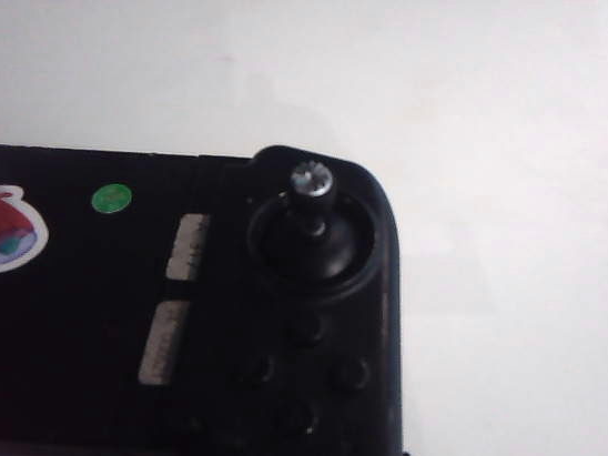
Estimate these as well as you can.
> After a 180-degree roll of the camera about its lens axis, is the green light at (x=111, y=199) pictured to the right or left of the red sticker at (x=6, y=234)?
left
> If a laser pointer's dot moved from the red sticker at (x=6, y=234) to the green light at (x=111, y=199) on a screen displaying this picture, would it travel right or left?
right
